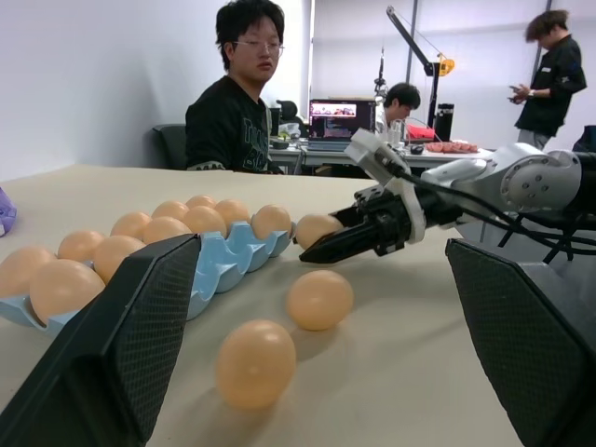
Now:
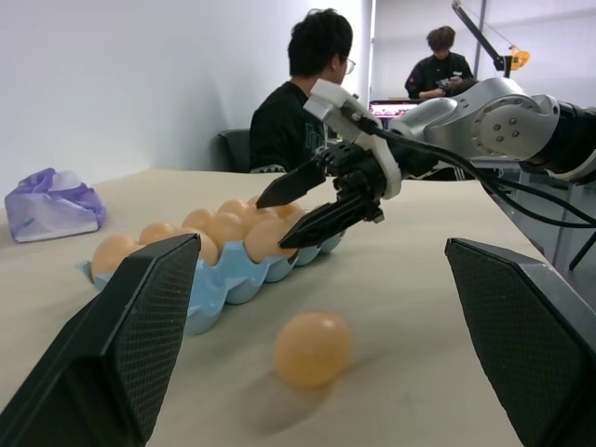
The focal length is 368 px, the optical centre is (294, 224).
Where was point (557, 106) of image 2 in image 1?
moved
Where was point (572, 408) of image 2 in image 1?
on the gripper
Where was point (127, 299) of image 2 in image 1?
on the gripper
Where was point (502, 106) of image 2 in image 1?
moved
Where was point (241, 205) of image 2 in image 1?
[180, 207]
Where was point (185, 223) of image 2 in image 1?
[115, 230]
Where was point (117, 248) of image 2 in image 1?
[28, 263]
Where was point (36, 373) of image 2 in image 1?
on the gripper
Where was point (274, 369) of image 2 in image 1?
[223, 401]
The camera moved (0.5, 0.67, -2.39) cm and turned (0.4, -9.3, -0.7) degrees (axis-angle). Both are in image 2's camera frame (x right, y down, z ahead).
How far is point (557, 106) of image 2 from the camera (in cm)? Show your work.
In image 1: it moved, so can't triangulate
Depth ≈ 29.3 cm
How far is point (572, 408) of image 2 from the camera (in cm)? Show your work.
In image 1: it moves with the camera, so can't triangulate
Depth ≈ 5.9 cm
